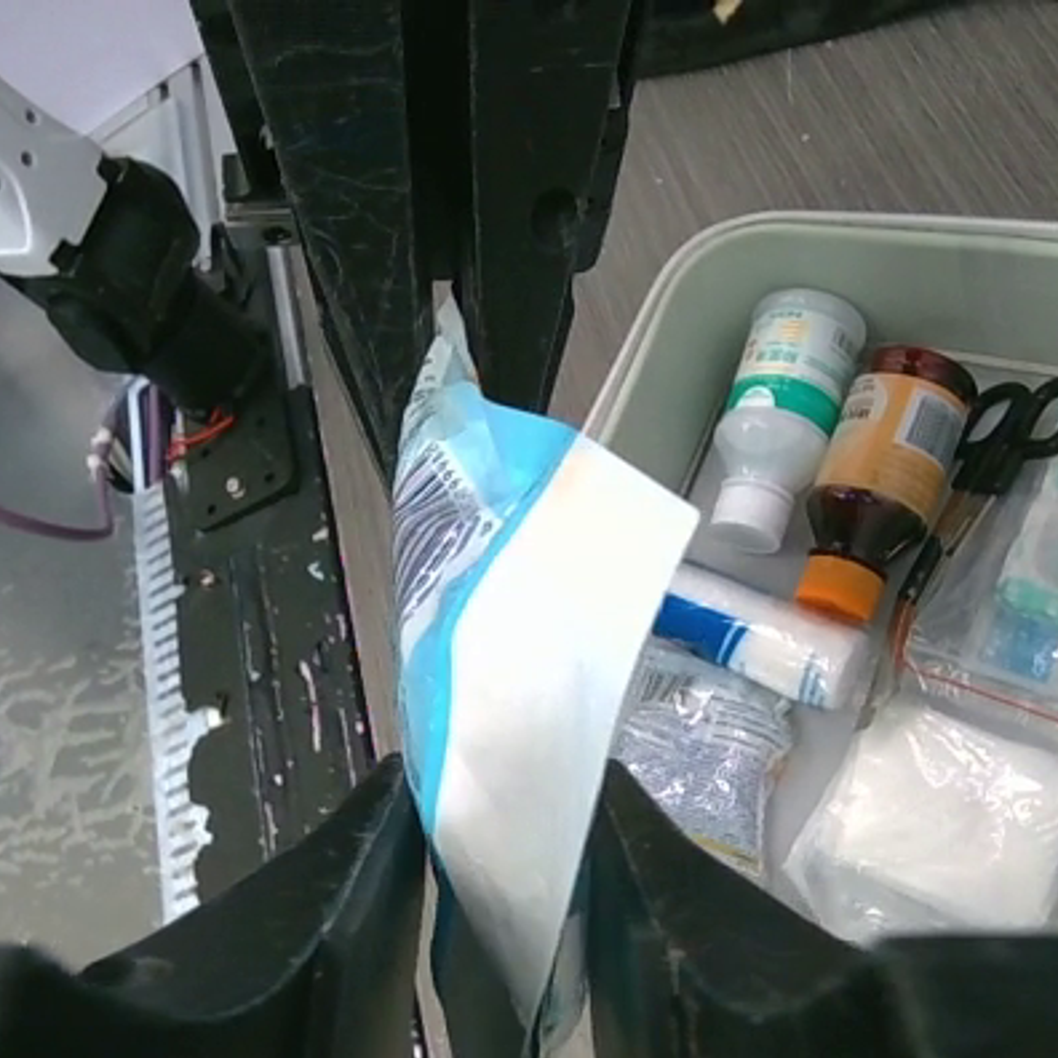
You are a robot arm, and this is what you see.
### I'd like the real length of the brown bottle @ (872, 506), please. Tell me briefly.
Taking its longest dimension, the brown bottle @ (872, 506) measures about 103 mm.

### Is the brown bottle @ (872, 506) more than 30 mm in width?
yes

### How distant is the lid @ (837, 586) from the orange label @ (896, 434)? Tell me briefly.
Straight-line distance, the orange label @ (896, 434) to the lid @ (837, 586): 58 mm.

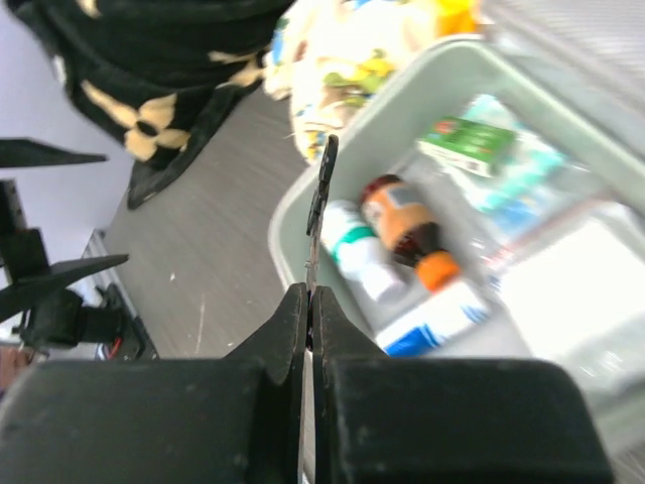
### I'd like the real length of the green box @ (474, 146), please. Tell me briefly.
Taking its longest dimension, the green box @ (474, 146) measures about 59 mm.

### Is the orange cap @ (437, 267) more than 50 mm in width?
no

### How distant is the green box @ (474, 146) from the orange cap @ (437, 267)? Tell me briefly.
Straight-line distance, the orange cap @ (437, 267) to the green box @ (474, 146): 90 mm.

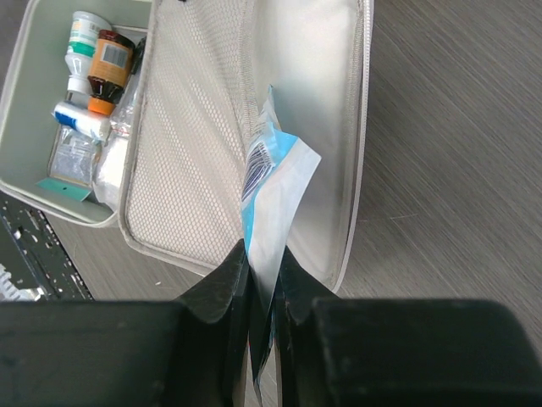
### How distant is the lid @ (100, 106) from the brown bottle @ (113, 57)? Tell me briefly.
Straight-line distance, the brown bottle @ (113, 57) to the lid @ (100, 106): 61 mm.

